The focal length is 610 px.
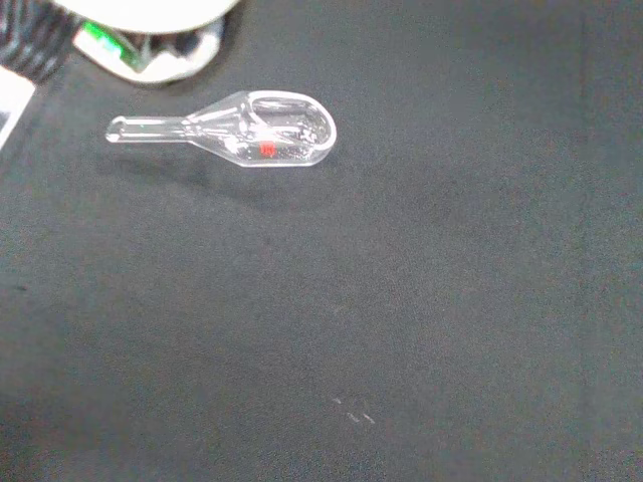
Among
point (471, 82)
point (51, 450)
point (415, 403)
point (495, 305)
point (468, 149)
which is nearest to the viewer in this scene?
point (51, 450)

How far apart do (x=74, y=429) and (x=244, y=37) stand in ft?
0.728

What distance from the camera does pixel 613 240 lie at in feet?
1.075

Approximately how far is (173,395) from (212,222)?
0.267ft

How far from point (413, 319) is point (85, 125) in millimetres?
182

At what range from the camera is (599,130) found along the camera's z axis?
36.5 cm

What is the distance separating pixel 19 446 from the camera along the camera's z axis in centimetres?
22.7

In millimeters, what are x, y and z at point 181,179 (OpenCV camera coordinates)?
(-68, -30, 294)

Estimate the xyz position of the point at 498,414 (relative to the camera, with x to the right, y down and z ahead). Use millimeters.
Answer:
(76, 75, 269)

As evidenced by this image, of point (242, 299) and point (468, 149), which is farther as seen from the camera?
point (468, 149)

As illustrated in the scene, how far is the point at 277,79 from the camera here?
13.18 inches

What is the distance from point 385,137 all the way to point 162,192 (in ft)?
0.399

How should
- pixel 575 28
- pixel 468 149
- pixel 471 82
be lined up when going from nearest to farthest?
pixel 468 149, pixel 471 82, pixel 575 28

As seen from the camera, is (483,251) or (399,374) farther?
(483,251)

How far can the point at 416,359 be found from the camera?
0.898 feet

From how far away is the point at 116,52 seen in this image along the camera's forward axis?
0.995 ft

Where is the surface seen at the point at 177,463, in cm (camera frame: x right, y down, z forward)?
(-5.6, 8.4, 23.5)

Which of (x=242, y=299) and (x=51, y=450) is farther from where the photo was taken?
(x=242, y=299)

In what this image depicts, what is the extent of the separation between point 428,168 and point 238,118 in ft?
0.337

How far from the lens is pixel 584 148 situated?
0.355 m

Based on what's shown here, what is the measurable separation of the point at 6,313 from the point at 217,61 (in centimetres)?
16.7

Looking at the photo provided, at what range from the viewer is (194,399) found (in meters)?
0.247

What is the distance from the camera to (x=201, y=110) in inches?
12.24
